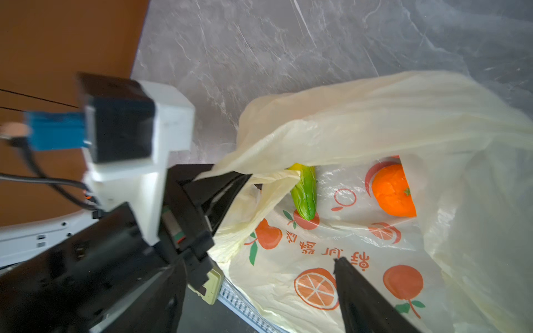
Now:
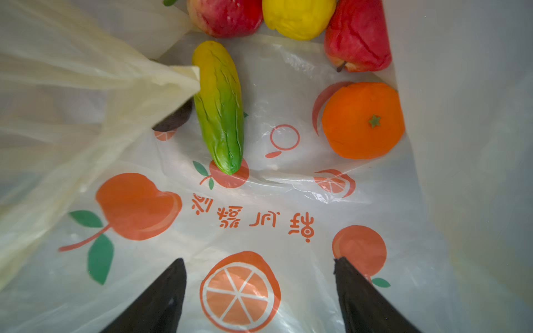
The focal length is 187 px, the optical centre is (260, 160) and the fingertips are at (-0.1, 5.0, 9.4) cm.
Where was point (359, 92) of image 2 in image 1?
[394, 173]
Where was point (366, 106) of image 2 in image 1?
[399, 183]
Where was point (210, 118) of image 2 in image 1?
[297, 186]
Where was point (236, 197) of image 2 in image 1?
[311, 236]
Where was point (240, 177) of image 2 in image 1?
[314, 223]
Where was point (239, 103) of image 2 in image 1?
[314, 176]
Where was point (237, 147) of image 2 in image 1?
[313, 203]
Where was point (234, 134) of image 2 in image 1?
[311, 195]
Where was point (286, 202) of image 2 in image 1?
[347, 243]
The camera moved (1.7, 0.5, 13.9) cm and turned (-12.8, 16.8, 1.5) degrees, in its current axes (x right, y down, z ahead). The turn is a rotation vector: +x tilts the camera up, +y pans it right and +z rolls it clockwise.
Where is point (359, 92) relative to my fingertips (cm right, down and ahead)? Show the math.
Same point in image 1: (394, 173)
Lens distortion: small, but non-square pixels can throw off triangulation
Estimated depth ≈ 16.6 cm
Right of the camera ≈ 8.8 cm
Down from the camera ≈ -5.7 cm
Offset = (right, down, depth) − fingertips = (8.8, -5.7, 16.6) − (-0.1, 5.0, 9.4) = (8.9, -10.7, 7.2) cm
Would closing now pinch that exact spot? no
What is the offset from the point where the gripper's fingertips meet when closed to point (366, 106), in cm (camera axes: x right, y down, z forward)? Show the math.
Same point in image 1: (399, 183)
Lens distortion: small
Corrected for the turn = (399, 183) rotated by (12.8, -16.8, -1.5) degrees = (327, 138)
Parallax in x = 327 − 366 = -39 px
Pixels from centre = 327 − 260 = 67 px
Depth = (focal length × move right − pixels from centre × move ahead) / parallax = (187 × 1.7 − 67 × 13.9) / (-39) = (317.9 − 931.3) / (-39) = -613.4 / (-39) = 15.7 cm
Right of the camera ≈ 8.9 cm
Down from the camera ≈ -4.3 cm
Offset = (right, down, depth) − fingertips = (8.9, -4.3, 15.7) − (-0.1, 5.0, 9.4) = (9.0, -9.3, 6.3) cm
Would closing now pinch that exact spot? no
